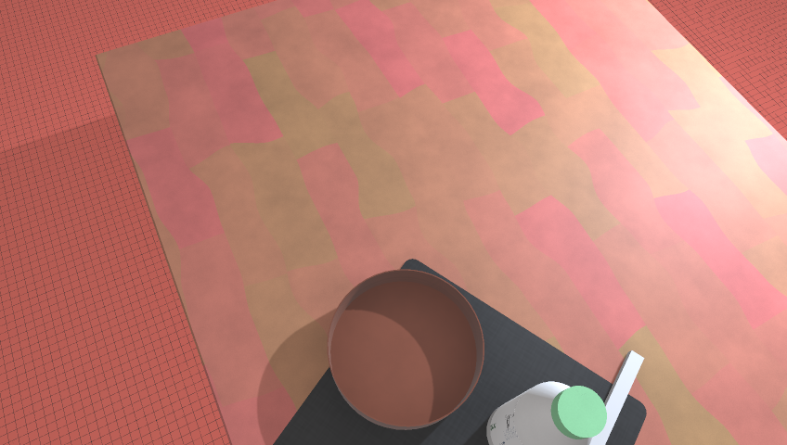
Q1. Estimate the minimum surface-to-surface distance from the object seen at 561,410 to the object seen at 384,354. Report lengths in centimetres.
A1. 3

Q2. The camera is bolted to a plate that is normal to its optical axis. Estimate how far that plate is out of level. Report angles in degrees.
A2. 27

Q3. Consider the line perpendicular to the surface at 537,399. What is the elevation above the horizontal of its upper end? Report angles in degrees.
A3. 22

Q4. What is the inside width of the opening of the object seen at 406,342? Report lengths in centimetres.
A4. 14

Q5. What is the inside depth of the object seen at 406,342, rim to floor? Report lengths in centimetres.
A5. 3

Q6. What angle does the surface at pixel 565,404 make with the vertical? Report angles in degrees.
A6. 90

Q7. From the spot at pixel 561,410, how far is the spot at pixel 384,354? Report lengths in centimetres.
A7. 20

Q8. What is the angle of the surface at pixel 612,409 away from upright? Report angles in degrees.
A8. 90

